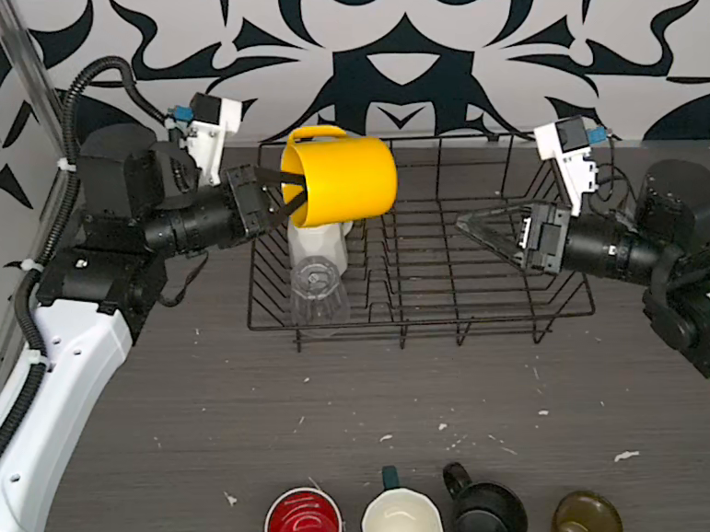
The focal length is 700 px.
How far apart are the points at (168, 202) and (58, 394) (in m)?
0.206
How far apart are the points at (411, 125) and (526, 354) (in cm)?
47.1
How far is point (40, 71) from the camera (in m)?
1.134
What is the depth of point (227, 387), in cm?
95.8
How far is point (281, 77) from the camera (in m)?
1.169
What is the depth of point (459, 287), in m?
1.026
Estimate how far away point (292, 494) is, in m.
0.777
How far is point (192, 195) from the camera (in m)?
0.639
